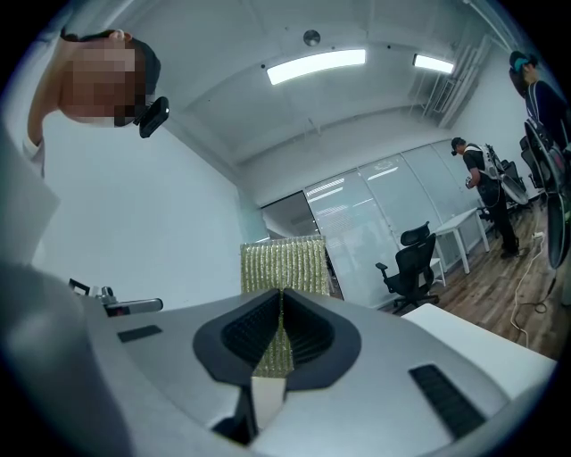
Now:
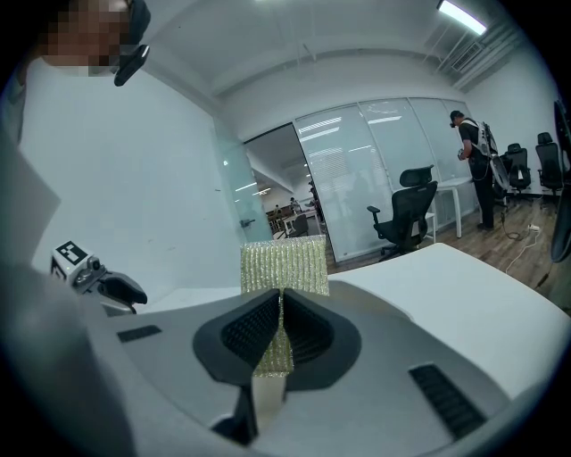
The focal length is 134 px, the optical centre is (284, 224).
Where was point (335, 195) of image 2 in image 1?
[344, 250]
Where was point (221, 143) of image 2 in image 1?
[242, 208]
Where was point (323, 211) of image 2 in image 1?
[333, 265]
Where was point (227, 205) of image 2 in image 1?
hidden
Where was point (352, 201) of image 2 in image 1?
[361, 255]
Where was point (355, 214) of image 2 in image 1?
[365, 268]
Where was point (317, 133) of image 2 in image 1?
[323, 194]
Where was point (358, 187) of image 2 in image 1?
[365, 242]
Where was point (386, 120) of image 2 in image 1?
[383, 175]
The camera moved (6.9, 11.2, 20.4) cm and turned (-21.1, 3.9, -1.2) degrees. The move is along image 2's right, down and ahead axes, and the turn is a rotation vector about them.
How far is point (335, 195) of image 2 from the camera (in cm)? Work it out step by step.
Same point in image 1: (344, 250)
Lens distortion: small
Corrected for the turn = (344, 250) rotated by (21.1, -3.9, 1.2) degrees = (333, 201)
Shift in y = 201 - 195 = 6 px, too small to triangulate
Estimated depth ≈ 192.4 cm
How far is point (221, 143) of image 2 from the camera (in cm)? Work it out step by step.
Same point in image 1: (242, 208)
Lens distortion: too large to triangulate
Estimated depth ≈ 152.9 cm
